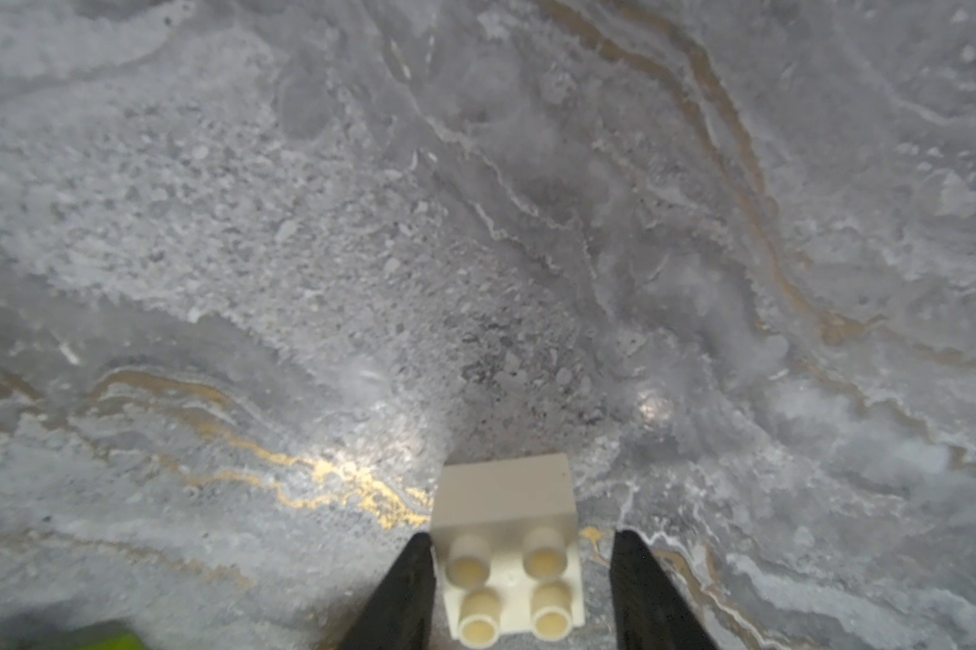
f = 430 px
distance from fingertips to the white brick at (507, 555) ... 6 millimetres
